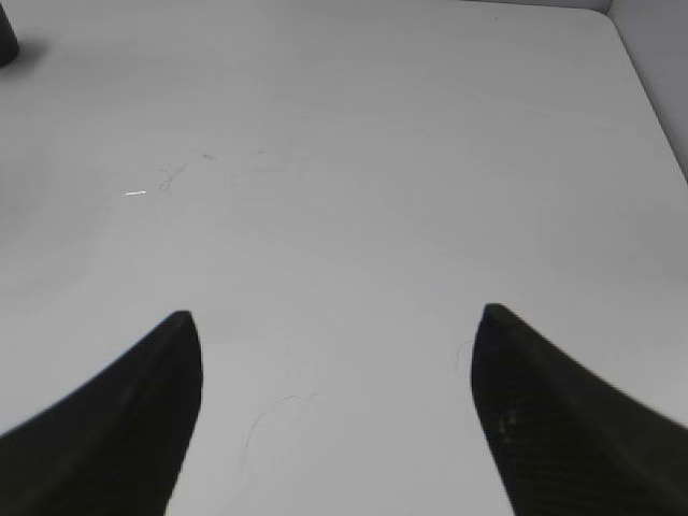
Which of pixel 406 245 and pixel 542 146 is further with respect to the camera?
pixel 542 146

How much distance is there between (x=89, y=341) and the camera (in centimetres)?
33.5

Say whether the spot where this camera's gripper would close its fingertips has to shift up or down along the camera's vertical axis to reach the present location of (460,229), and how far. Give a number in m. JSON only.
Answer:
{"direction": "up", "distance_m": 0.032}

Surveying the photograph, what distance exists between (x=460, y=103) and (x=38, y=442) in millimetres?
477

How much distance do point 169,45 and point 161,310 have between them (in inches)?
12.19

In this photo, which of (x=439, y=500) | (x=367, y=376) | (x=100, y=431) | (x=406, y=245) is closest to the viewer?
(x=100, y=431)

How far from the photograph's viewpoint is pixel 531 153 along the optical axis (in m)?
0.459

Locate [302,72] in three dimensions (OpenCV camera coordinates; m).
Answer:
(-0.043, -0.163, 0.518)

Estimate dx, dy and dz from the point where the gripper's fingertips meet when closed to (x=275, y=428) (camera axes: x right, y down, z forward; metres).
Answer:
(-0.040, 0.085, 0.185)

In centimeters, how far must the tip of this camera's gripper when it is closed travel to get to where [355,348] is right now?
22.2

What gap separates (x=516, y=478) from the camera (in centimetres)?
10.1

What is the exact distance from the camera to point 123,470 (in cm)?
7.9

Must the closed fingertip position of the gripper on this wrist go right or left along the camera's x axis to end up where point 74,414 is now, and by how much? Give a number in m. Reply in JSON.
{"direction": "left", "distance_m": 0.038}

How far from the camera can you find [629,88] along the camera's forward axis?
0.521m

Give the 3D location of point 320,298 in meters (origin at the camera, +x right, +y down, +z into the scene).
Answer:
(-0.017, 0.041, 0.361)

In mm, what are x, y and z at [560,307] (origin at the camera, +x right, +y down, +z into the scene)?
(147, 48, 364)

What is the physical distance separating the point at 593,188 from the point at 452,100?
151 millimetres

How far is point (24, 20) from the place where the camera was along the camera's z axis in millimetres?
552

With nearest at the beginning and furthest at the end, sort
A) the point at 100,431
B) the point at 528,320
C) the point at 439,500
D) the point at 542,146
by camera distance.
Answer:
the point at 100,431 → the point at 439,500 → the point at 528,320 → the point at 542,146

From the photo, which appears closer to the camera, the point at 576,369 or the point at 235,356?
the point at 576,369

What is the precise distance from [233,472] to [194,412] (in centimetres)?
20.1

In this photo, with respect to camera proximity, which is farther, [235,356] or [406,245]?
[406,245]

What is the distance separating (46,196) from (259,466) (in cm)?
26.6

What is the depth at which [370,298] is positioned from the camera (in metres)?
0.362

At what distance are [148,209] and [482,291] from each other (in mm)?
255

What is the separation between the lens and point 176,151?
444 mm

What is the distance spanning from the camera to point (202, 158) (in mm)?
440
